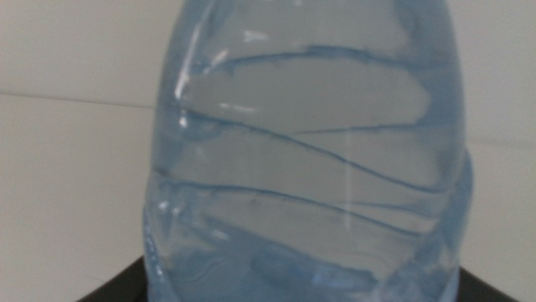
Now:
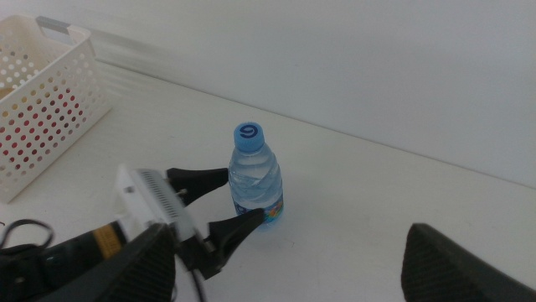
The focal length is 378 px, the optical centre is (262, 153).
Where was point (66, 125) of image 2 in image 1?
out of view
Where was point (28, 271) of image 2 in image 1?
moved
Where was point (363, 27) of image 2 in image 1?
out of view
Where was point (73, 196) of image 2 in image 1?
out of view
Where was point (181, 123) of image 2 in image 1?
out of view
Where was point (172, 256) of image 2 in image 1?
on the gripper
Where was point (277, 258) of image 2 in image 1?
out of view
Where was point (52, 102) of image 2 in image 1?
out of view
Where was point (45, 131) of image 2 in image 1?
out of view
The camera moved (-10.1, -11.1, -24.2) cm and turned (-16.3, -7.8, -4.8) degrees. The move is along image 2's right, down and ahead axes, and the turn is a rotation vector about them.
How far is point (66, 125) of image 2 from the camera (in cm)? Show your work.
Match in image 1: out of view, so can't triangulate
Depth ≈ 58.7 cm
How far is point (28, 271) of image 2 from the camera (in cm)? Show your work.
Match in image 1: it moved, so can't triangulate
Depth ≈ 30.4 cm
